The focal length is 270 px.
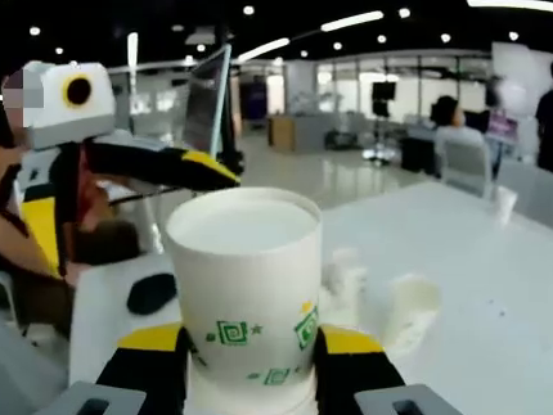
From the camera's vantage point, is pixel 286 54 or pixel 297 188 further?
pixel 286 54

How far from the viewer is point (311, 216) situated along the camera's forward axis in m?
0.094

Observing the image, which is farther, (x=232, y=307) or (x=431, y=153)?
(x=431, y=153)

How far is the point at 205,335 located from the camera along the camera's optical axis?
0.085 meters

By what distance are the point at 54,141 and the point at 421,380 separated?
430mm

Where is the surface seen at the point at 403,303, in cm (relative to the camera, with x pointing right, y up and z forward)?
(14.6, -10.8, 27.2)

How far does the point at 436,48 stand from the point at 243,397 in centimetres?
612.9

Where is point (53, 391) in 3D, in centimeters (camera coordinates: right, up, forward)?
(-25.8, -22.5, 18.4)

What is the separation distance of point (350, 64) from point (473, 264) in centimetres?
577.8

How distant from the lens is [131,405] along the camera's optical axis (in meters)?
0.046

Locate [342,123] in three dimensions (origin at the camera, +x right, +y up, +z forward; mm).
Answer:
(1356, 1669, 5202)

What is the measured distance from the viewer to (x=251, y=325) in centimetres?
8.0

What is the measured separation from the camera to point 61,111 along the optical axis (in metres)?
0.143

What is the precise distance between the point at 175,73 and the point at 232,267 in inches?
240.38

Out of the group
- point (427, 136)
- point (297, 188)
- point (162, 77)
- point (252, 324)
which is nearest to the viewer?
point (252, 324)

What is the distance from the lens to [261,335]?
0.081 m

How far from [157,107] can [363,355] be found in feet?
19.888

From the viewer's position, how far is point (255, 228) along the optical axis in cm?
8.6

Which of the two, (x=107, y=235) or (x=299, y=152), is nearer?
(x=107, y=235)

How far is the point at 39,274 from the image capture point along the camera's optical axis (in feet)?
1.703

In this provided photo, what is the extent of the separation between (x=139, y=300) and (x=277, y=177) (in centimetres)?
355.3

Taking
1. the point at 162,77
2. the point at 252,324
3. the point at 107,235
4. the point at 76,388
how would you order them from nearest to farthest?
the point at 76,388 < the point at 252,324 < the point at 107,235 < the point at 162,77

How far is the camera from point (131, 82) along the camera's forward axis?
15.855 ft
